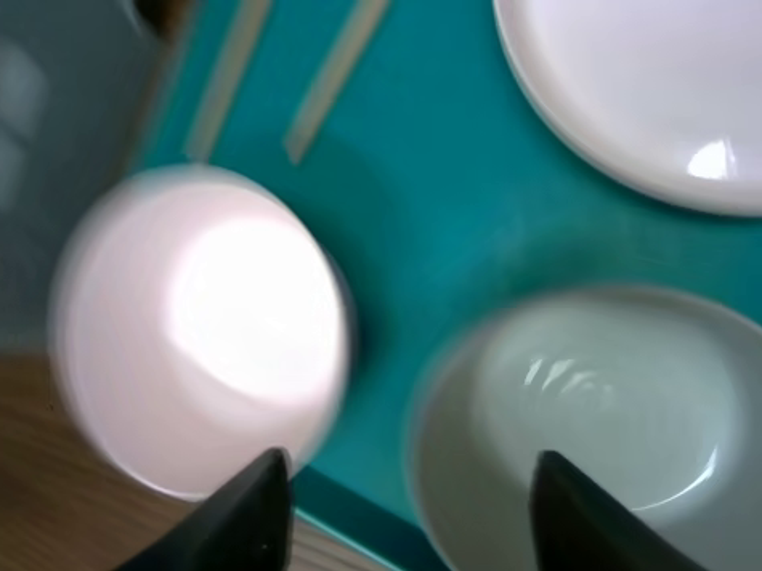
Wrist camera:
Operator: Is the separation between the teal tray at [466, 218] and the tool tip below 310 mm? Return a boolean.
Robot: true
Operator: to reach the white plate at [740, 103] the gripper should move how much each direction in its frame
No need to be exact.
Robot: 118 mm to the right, 54 mm up, 125 mm forward
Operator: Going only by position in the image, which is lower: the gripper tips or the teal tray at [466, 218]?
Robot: the gripper tips
